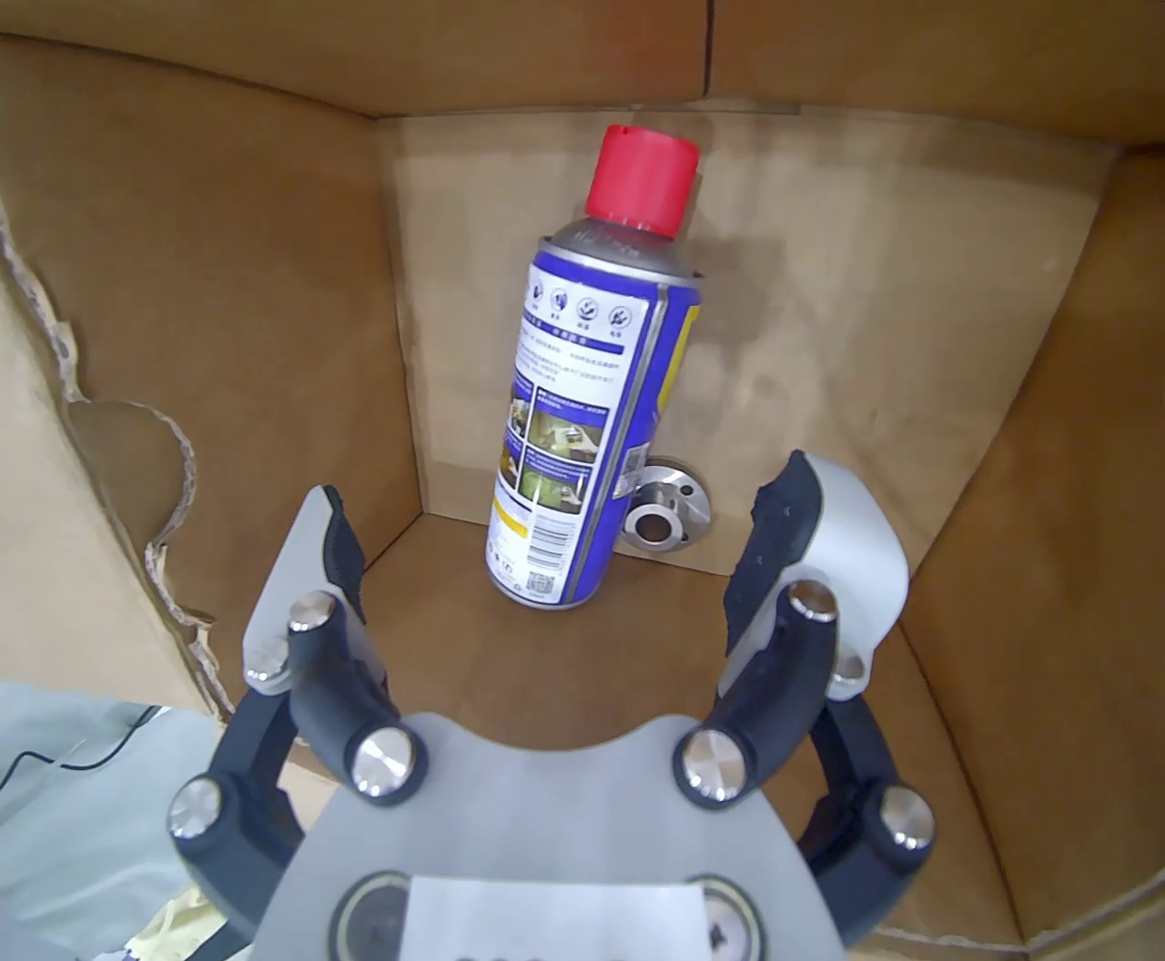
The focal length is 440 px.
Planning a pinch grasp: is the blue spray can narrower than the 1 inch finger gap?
no
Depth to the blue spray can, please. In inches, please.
6.3 inches
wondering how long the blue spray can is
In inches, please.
7.6 inches
